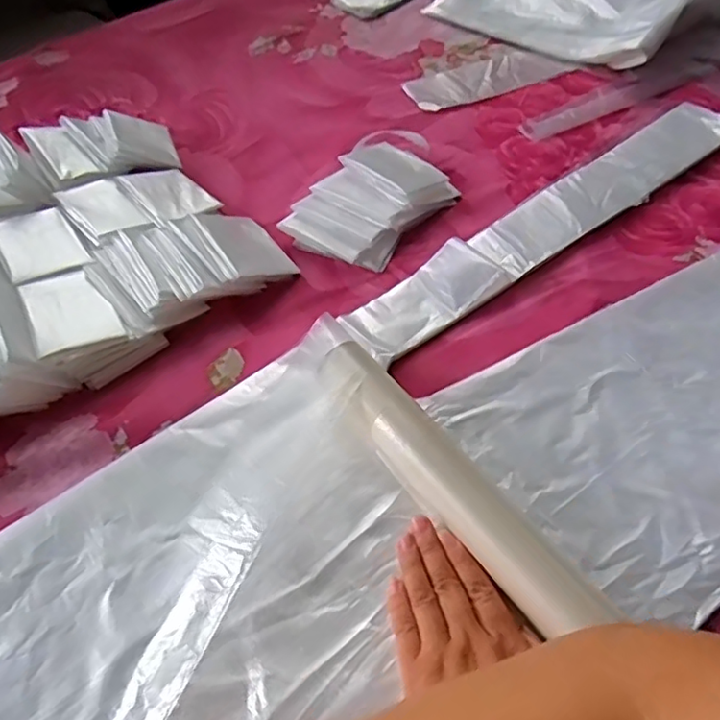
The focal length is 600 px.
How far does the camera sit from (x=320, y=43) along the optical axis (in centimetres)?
71.3

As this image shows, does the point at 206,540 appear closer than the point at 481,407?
Yes

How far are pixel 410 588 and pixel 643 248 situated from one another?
349 millimetres

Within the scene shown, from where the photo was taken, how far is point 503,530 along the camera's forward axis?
0.351m

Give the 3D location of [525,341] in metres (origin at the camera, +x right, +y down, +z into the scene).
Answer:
(0.127, -0.014, 0.464)

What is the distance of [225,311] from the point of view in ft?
1.626

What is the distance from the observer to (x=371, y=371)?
16.12 inches

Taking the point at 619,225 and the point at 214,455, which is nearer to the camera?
the point at 214,455

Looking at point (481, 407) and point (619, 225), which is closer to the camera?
point (481, 407)

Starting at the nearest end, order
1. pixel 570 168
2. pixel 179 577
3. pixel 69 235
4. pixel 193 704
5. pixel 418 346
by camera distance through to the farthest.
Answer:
pixel 193 704 < pixel 179 577 < pixel 418 346 < pixel 69 235 < pixel 570 168

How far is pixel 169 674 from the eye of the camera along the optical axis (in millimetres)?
331

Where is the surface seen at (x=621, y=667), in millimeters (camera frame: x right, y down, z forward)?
(93, 109, 214)

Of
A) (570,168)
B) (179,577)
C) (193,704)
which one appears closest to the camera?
(193,704)

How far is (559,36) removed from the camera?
2.219 feet

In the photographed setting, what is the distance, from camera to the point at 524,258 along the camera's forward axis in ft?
1.633

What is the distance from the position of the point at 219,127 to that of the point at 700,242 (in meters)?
0.474

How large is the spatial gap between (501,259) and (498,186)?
0.325 feet

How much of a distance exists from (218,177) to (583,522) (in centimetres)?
44.4

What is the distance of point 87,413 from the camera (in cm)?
44.1

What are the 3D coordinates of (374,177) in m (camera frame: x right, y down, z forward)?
(0.013, -0.163, 0.537)

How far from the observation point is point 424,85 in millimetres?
656

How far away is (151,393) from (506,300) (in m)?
0.285

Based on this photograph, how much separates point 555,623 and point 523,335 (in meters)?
0.215
